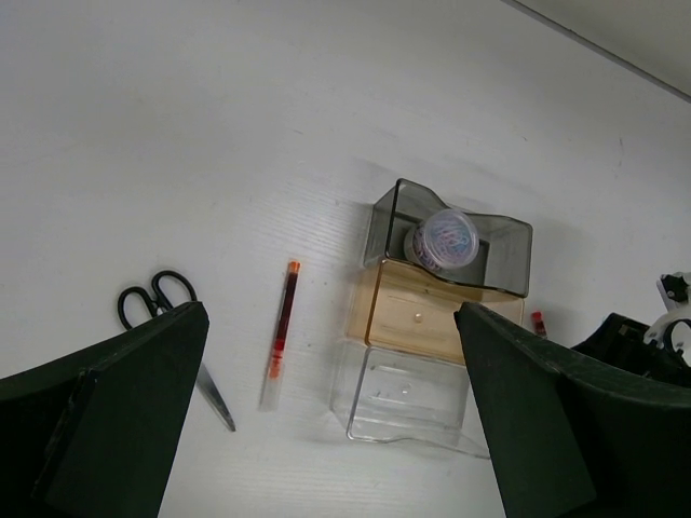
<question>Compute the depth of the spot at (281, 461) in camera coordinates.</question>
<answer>39.2cm</answer>
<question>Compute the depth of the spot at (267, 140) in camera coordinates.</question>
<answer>42.1cm</answer>
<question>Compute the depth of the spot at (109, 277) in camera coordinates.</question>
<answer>36.2cm</answer>
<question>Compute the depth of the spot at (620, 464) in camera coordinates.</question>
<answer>6.3cm</answer>
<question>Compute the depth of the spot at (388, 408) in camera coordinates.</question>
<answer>43.1cm</answer>
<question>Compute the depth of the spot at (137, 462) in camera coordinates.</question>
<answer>10.2cm</answer>
